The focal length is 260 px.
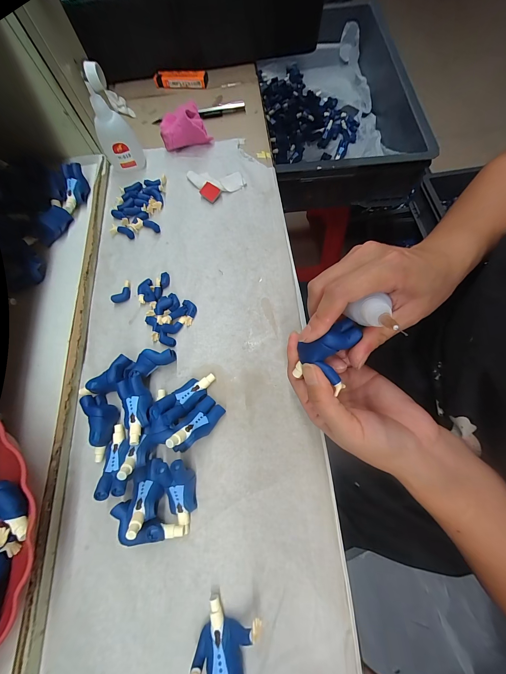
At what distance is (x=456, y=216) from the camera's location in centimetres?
23.8

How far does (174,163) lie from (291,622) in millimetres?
487

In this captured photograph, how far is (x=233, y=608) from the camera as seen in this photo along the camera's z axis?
193 mm

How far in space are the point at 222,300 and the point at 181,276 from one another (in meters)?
0.057

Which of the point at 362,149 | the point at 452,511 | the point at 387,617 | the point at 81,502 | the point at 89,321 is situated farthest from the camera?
the point at 387,617

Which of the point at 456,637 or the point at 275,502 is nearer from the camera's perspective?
the point at 275,502

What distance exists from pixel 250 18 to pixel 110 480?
623 mm

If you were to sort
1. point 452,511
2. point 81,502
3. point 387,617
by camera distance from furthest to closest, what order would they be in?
point 387,617, point 81,502, point 452,511

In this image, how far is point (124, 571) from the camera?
0.675ft

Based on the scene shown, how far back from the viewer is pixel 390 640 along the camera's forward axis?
2.330ft

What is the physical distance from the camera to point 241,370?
253 millimetres

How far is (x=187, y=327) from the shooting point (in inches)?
10.71

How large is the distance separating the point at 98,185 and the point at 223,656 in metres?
0.461

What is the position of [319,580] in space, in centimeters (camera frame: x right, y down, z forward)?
(5.0, 18.2, 19.4)

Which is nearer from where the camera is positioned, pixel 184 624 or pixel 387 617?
pixel 184 624

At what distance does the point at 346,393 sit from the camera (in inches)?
8.45

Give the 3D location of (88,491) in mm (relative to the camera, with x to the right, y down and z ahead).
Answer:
(-142, 133, 224)

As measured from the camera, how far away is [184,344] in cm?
26.6

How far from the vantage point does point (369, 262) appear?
165 millimetres

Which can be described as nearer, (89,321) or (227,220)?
(89,321)

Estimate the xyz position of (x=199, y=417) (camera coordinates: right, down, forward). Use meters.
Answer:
(-0.046, 0.069, 0.223)

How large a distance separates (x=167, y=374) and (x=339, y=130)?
0.775 m

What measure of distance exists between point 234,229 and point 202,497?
278 millimetres
